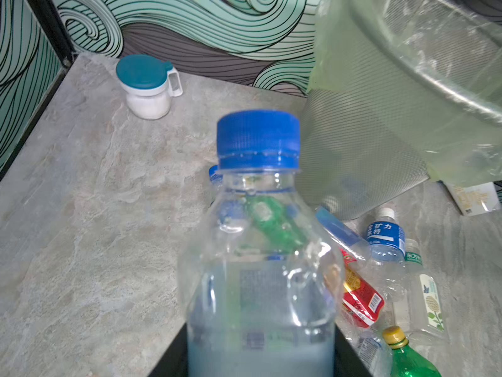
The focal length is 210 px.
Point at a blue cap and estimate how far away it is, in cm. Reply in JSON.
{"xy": [258, 135], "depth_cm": 7.1}
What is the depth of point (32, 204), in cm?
32.2
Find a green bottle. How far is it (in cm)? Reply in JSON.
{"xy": [410, 365], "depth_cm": 30.3}
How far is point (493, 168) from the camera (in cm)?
22.7
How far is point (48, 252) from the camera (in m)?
0.300
